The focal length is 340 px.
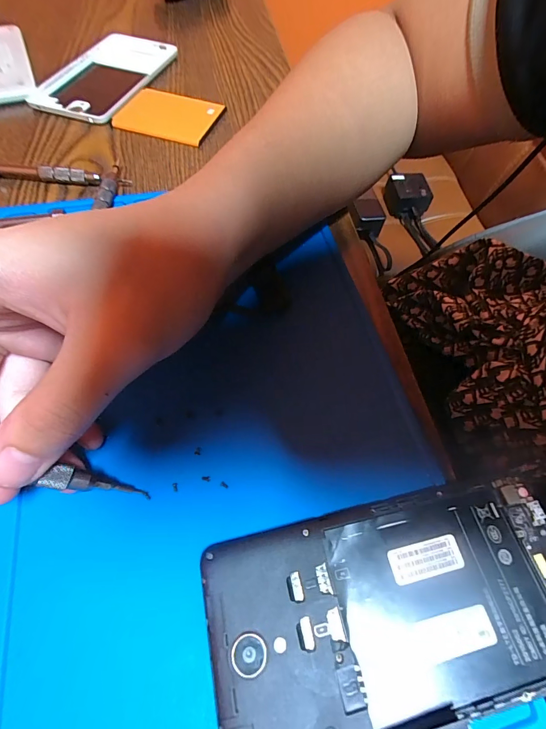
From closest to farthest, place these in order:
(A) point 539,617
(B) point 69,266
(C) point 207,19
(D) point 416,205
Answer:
(B) point 69,266, (A) point 539,617, (C) point 207,19, (D) point 416,205

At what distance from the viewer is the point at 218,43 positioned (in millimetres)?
386

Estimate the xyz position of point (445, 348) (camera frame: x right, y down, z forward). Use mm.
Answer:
(212, -20, 424)

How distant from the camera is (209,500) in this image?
0.154 m

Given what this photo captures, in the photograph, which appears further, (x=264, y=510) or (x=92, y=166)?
(x=92, y=166)

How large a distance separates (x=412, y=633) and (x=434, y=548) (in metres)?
0.032

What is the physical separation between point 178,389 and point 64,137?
0.259 metres

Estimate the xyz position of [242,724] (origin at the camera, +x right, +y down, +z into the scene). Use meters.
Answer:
(-0.010, 0.119, 0.114)

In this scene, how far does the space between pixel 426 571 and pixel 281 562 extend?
0.059 metres

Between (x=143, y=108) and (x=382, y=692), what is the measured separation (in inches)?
16.52

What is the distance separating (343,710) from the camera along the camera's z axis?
11.6 cm

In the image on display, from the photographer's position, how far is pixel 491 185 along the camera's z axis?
0.669 meters

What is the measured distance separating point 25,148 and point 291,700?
38.5cm

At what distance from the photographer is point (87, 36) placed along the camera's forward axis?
37.8cm

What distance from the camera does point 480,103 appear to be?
22.7 centimetres

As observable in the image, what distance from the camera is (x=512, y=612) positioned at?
13.5 centimetres

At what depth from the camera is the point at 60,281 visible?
0.113 m

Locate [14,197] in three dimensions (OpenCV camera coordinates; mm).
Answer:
(-185, -119, 246)

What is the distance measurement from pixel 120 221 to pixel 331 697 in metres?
0.180

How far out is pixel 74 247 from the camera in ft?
0.375

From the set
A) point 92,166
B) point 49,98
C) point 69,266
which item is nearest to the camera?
point 69,266

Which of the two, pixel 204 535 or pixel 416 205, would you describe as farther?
pixel 416 205

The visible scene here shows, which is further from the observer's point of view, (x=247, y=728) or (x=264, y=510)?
(x=264, y=510)
